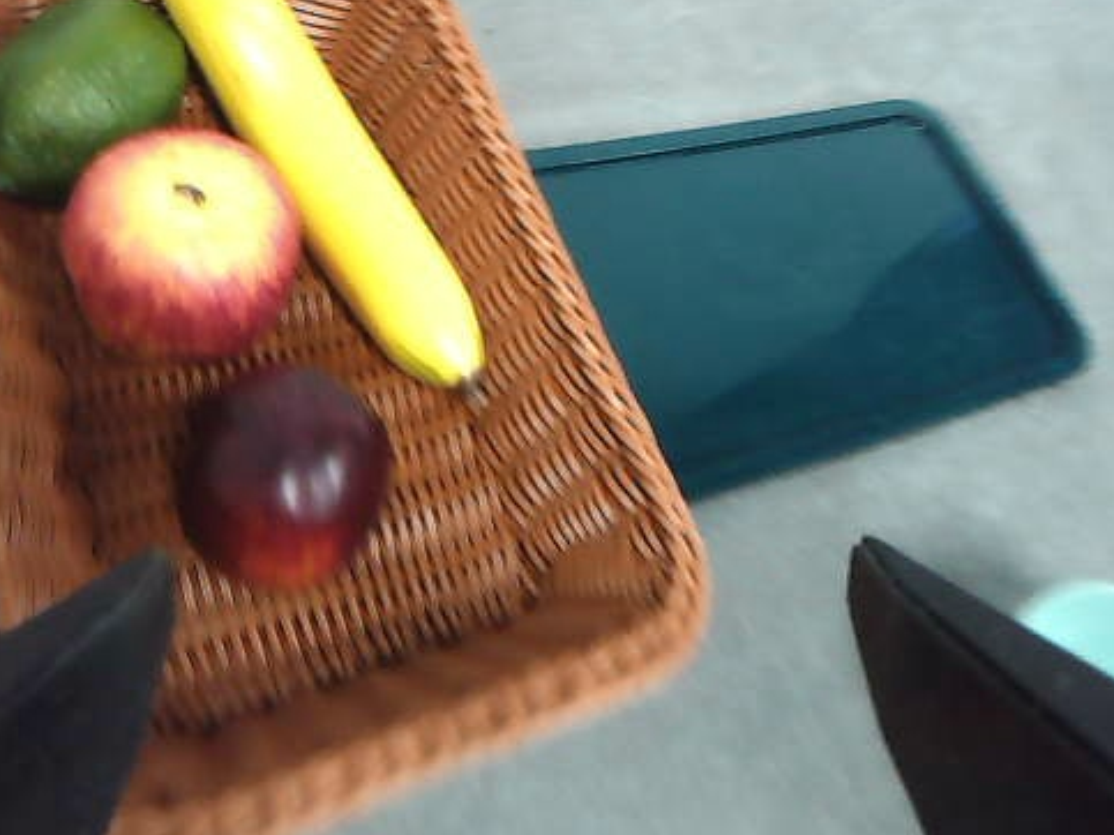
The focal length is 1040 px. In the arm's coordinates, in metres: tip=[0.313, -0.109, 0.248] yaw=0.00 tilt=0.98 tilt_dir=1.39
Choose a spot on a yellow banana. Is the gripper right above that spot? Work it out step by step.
Yellow banana: at (284, 107)
Going straight down, the gripper lands at: (351, 814)
Offset right in the image: about -0.042 m
Offset up in the image: about 0.215 m
Image right, in the arm's axes = (cos(yaw), sin(yaw)) = (cos(0.00), sin(0.00)) = (1.000, 0.000)
Image up, in the arm's axes = (-sin(yaw), cos(yaw)) = (0.000, 1.000)
Move = offset right * image right + offset up * image up = -0.042 * (1.000, 0.000) + 0.215 * (0.000, 1.000) = (-0.042, 0.215) m
Target = tip + move = (0.313, -0.109) + (-0.042, 0.215) = (0.271, 0.106) m
Distance to move = sqrt((-0.042)^2 + 0.215^2) = 0.219 m
Lined up (within 0.02 m)? 0.219 >= 0.02, so no
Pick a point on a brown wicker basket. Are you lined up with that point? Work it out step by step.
Brown wicker basket: at (527, 584)
Going straight down, the gripper lands at: (351, 814)
Offset right in the image: about 0.058 m
Offset up in the image: about 0.080 m
Image right, in the arm's axes = (cos(yaw), sin(yaw)) = (cos(0.00), sin(0.00)) = (1.000, 0.000)
Image up, in the arm's axes = (-sin(yaw), cos(yaw)) = (0.000, 1.000)
Move = offset right * image right + offset up * image up = 0.058 * (1.000, 0.000) + 0.080 * (0.000, 1.000) = (0.058, 0.080) m
Target = tip + move = (0.313, -0.109) + (0.058, 0.080) = (0.371, -0.029) m
Distance to move = sqrt(0.058^2 + 0.080^2) = 0.099 m
Lined up (within 0.02 m)? 0.099 >= 0.02, so no
